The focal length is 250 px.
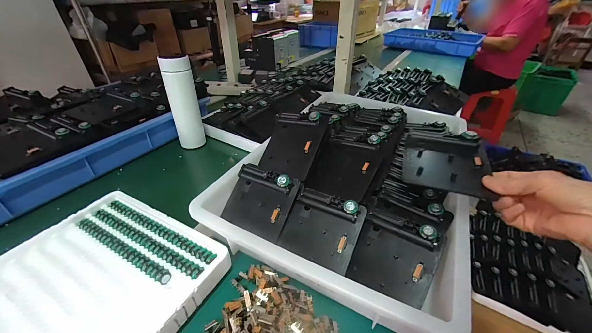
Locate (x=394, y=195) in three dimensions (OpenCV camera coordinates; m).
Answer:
(0.163, 0.048, 0.412)

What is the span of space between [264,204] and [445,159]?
28.1 cm

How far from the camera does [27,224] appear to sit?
47.1 centimetres

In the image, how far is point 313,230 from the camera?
1.238 feet

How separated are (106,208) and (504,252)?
1.038m

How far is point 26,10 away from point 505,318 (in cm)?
257.5

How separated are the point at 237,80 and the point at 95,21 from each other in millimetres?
1378

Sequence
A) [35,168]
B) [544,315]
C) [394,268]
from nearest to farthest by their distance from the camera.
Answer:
[394,268], [35,168], [544,315]

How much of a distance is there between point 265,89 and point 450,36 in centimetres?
170.4

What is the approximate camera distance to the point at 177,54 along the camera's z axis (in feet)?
7.441

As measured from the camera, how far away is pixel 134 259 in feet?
1.154

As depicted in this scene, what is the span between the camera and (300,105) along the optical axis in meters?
0.773

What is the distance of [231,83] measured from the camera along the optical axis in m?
0.972

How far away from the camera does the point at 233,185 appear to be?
1.409ft

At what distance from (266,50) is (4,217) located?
1.061 m

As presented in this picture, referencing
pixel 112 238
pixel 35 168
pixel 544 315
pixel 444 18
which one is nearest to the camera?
pixel 112 238

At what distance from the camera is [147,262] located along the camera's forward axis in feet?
1.136

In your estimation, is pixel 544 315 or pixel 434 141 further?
pixel 544 315

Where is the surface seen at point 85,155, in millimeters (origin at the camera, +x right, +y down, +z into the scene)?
(-431, -22, 510)

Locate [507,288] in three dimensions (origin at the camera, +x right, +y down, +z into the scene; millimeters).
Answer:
(575, 333, 677)

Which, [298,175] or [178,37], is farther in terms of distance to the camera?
[178,37]

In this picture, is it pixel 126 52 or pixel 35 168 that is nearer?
pixel 35 168

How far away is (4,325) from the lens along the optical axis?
28.8cm
